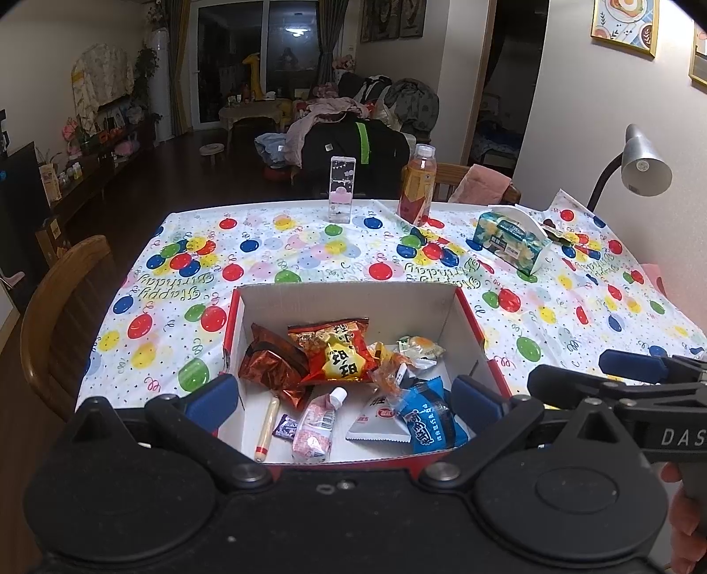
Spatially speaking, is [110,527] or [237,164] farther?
[237,164]

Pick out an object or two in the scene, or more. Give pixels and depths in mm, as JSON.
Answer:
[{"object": "red-and-yellow bag", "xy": [338, 353], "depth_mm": 366}, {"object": "balloon-print tablecloth", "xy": [274, 247], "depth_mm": 628}, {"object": "red-sided box", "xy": [349, 304], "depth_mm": 412}, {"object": "blue packet", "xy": [431, 420], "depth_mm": 313}, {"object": "pink pouch", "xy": [316, 426], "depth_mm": 293}]

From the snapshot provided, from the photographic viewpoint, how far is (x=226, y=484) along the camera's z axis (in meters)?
0.06

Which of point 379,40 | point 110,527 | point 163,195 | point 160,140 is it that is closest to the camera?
point 110,527

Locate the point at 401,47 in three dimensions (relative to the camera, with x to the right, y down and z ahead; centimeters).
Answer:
(49.1, -230.3, 231.1)

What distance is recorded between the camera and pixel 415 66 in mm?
2141

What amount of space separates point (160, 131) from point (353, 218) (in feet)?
14.71

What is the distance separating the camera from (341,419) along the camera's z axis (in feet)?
1.23

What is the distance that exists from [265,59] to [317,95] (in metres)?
1.06

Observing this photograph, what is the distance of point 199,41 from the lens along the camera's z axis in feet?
10.80

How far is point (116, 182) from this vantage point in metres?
2.64

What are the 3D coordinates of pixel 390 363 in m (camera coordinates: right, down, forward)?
(0.051, 0.074, 0.383)

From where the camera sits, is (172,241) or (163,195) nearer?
(172,241)

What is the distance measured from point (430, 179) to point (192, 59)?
4.90 m

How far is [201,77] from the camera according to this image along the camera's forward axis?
12.132ft

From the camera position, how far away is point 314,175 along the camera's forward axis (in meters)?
1.99

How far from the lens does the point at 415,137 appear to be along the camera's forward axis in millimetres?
2066

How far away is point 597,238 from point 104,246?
4.281 feet
